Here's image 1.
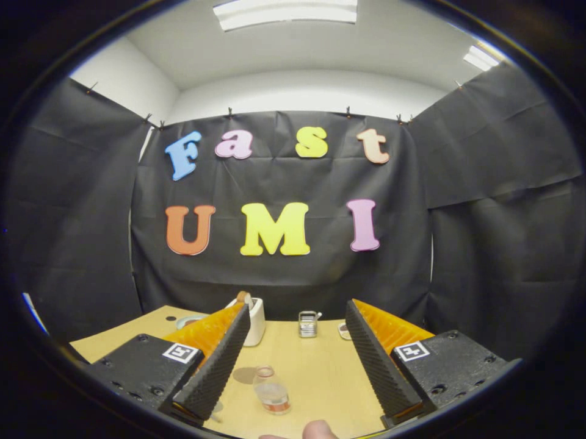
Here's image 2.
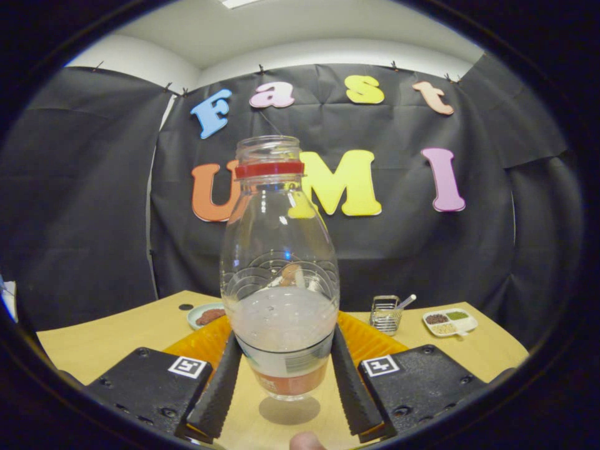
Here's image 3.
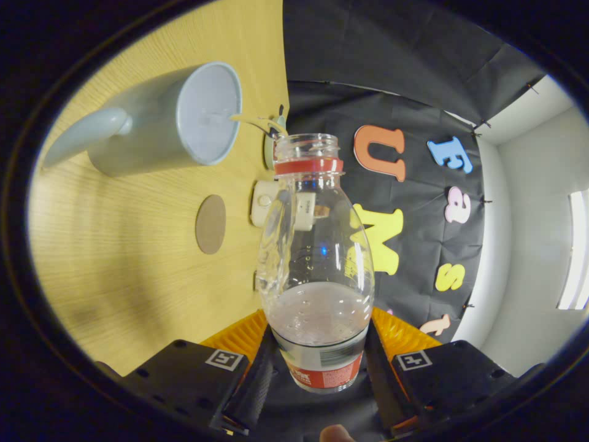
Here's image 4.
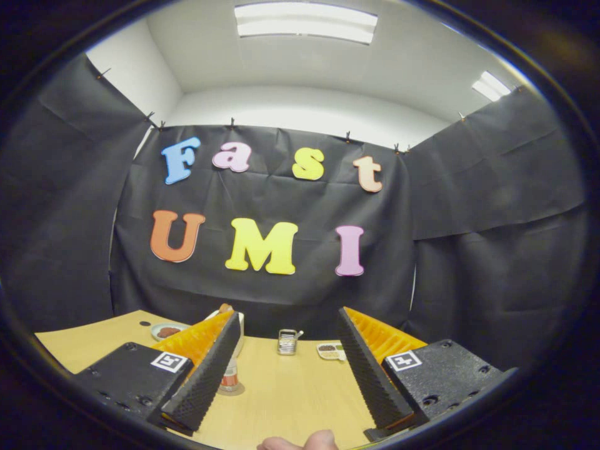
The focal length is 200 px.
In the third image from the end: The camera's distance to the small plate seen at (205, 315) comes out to fifty-one centimetres.
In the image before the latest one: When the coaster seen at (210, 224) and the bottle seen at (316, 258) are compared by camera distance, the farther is the coaster.
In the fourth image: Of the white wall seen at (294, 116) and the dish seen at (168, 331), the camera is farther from the white wall.
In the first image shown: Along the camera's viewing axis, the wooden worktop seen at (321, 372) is thirty-nine centimetres out.
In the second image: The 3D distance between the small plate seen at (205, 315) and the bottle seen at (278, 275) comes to fifty-eight centimetres.
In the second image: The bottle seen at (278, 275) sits eight centimetres from the camera.
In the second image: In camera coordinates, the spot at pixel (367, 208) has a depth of seventy centimetres.
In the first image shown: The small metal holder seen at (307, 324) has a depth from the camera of sixty-five centimetres.
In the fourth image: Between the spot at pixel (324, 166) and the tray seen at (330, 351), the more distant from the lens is the spot at pixel (324, 166).
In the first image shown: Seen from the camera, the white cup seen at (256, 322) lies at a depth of sixty centimetres.
